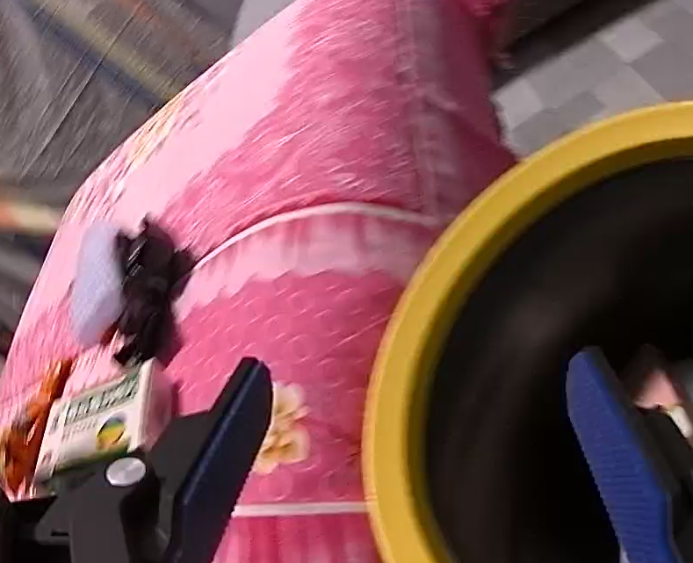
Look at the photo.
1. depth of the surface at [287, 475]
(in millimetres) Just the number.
249
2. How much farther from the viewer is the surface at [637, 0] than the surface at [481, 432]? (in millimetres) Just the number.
710
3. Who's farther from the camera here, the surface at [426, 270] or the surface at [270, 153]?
surface at [270, 153]
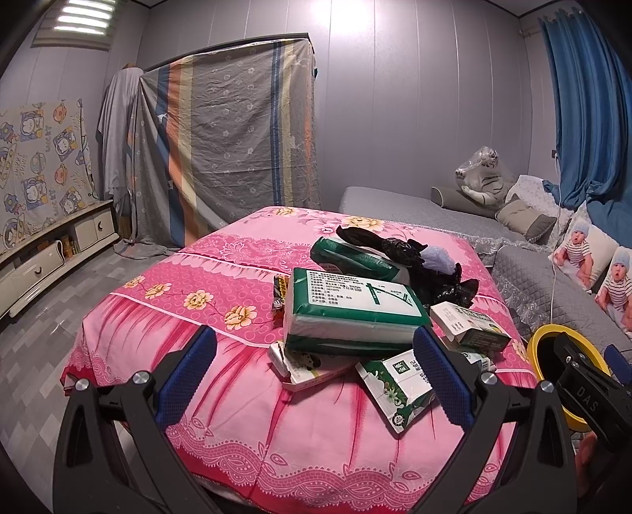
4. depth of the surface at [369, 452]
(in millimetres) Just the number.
153
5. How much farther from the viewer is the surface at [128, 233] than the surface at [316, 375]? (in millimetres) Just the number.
1678
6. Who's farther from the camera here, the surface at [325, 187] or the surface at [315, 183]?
surface at [325, 187]
